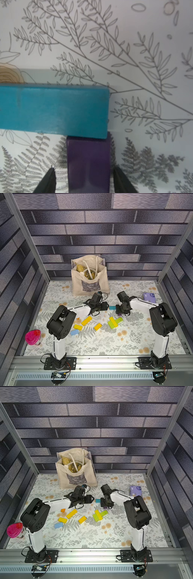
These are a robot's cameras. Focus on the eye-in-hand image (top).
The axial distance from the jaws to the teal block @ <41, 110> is 0.7 centimetres.
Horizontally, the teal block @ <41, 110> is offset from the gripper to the left.
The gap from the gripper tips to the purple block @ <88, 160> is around 2.2 centimetres.
